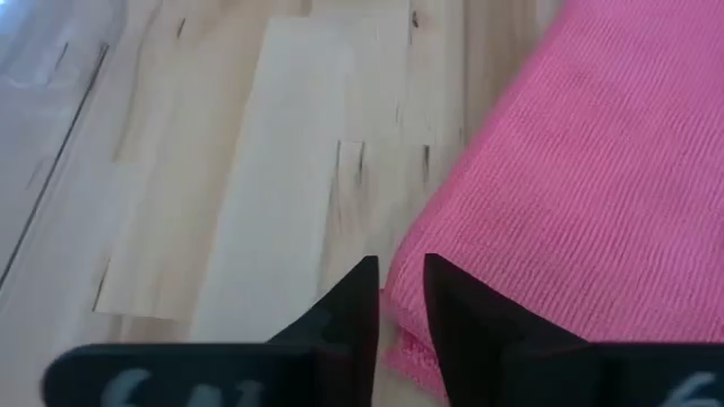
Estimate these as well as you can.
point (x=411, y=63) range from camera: 16.8 cm
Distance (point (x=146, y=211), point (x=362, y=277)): 10.9 cm
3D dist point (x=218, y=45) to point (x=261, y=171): 7.5 cm
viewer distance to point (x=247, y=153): 15.6 cm
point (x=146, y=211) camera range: 14.8 cm
